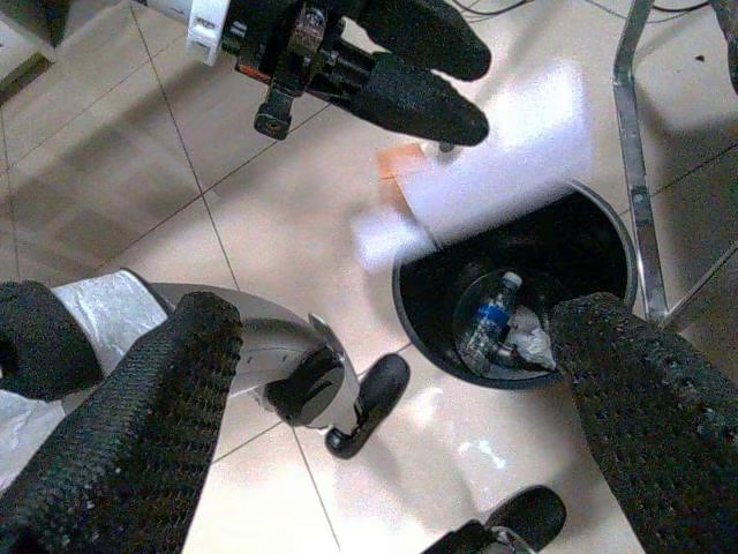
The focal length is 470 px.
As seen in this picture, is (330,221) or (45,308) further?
(330,221)

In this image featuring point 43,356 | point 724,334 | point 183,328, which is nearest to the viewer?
point 183,328

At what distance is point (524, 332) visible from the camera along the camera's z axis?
628 millimetres

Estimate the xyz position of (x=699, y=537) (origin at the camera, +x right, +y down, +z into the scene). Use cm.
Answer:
(4.6, 3.7, 6.5)

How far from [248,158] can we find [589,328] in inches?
37.62

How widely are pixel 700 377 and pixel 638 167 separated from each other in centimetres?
71.4

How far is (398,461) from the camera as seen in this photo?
2.193 ft

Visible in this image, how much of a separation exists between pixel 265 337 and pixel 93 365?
134 millimetres

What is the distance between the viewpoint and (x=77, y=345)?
0.23m

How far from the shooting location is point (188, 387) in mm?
76

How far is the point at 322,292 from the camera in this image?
2.578 ft

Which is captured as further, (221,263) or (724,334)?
(221,263)

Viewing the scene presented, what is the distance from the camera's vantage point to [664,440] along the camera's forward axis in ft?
0.22

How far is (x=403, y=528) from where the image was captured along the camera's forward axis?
0.64 m

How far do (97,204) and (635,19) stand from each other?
113.8 cm

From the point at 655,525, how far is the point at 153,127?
126.3 centimetres

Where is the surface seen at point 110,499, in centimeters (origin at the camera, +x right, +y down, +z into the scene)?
(-3.1, 2.7, 5.5)

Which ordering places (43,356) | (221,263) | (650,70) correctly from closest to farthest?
(43,356) < (650,70) < (221,263)

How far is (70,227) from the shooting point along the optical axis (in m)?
1.13

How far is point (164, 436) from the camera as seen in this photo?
0.07 metres

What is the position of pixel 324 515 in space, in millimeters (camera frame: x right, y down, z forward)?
(-64, 354, 677)

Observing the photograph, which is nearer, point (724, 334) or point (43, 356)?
point (43, 356)

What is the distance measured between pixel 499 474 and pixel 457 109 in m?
0.57
